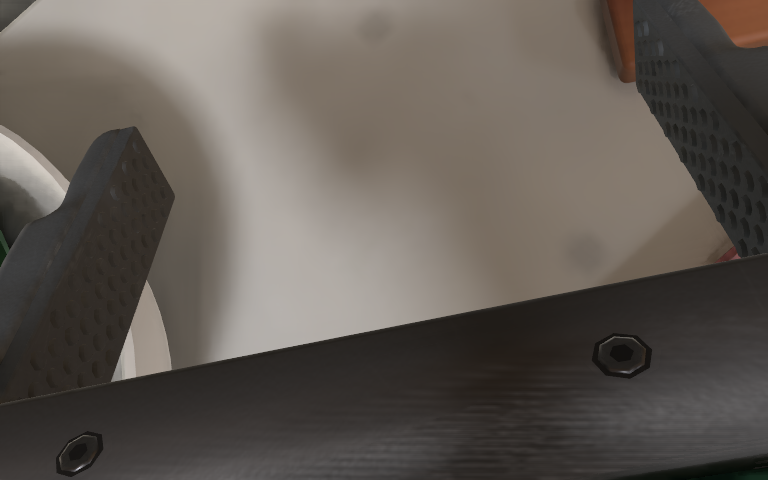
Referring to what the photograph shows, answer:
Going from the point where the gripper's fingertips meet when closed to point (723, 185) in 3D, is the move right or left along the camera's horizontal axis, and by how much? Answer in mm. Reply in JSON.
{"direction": "right", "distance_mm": 52}

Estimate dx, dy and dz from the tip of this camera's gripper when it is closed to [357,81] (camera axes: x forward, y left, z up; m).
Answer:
(0.118, 0.010, 0.031)

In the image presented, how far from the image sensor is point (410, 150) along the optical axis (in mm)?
258

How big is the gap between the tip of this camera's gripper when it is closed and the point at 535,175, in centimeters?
11.1

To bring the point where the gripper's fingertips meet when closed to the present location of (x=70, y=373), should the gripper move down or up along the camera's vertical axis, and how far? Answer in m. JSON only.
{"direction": "down", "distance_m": 0.050}

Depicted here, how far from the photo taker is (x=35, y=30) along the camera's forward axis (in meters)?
0.302

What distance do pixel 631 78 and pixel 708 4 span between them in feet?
0.106

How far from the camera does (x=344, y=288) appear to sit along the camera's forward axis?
254 mm

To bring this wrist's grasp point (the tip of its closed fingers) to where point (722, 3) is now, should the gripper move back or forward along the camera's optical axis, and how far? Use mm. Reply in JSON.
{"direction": "forward", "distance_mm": 80}

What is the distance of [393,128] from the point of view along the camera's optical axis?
0.261 metres

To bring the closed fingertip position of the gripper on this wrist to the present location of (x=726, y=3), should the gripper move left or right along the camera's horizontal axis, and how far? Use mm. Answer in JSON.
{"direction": "right", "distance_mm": 111}

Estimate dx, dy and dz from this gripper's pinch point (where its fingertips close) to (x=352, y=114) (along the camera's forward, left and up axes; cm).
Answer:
(11.6, 1.2, 1.9)

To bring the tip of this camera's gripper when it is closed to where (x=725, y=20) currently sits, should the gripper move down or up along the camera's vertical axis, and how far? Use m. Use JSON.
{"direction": "up", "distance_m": 0.042}

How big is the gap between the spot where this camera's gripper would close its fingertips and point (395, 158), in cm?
10.9

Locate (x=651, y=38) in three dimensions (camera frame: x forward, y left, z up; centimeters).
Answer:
(12.9, -4.9, 3.7)

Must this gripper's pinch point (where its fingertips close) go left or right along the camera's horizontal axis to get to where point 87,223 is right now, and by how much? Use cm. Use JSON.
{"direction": "left", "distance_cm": 5.2}

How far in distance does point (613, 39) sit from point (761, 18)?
45 millimetres

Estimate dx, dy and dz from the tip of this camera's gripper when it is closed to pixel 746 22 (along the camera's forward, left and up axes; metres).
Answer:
(0.077, -0.117, 0.041)

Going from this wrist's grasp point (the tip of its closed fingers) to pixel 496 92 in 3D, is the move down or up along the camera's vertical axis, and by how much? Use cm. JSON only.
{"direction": "up", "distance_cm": 2.5}
